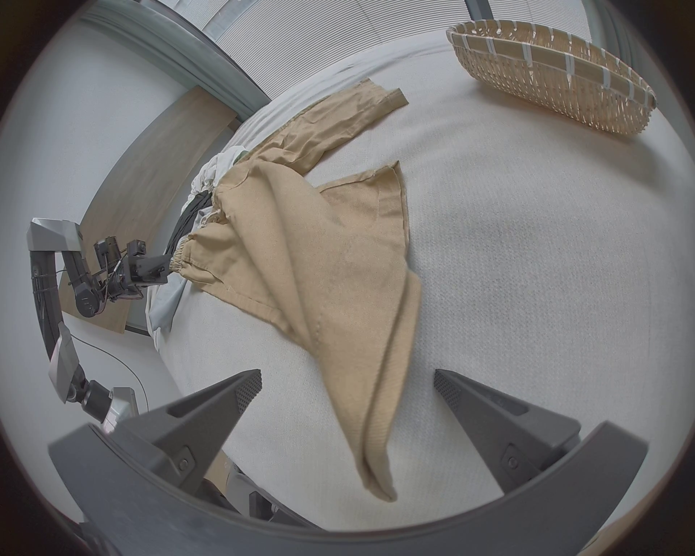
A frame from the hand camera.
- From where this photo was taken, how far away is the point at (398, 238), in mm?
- 126 mm
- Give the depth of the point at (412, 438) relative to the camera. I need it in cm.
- 8.1 cm
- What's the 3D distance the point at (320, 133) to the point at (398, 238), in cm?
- 20.7 cm
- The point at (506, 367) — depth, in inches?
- 2.8 in
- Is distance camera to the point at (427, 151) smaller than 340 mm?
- yep
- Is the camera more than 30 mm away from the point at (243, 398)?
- yep
